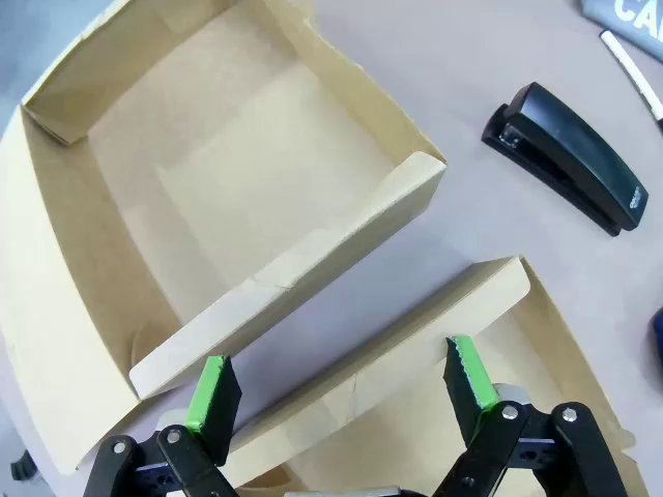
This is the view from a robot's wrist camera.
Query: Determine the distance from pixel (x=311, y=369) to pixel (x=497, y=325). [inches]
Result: Estimated: 5.0in.
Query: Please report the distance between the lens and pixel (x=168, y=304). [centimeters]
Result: Its depth is about 25.3cm.
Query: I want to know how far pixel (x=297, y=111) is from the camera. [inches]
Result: Depth: 10.0in.
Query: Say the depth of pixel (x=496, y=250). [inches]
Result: About 9.1in from the camera.
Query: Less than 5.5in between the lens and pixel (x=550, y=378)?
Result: No
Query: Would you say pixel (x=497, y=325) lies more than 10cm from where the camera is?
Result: Yes
